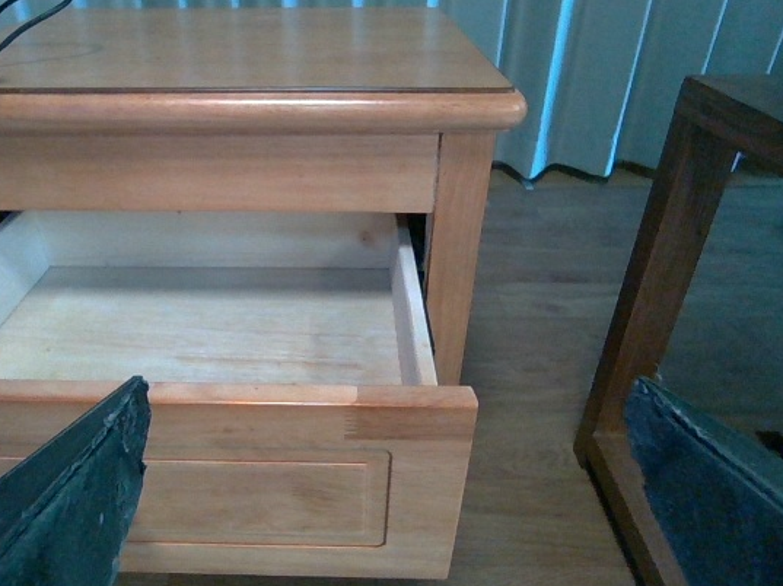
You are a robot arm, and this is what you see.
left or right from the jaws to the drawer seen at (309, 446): left
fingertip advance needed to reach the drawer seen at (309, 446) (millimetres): 122
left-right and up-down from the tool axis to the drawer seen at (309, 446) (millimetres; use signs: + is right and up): (-18, -149)
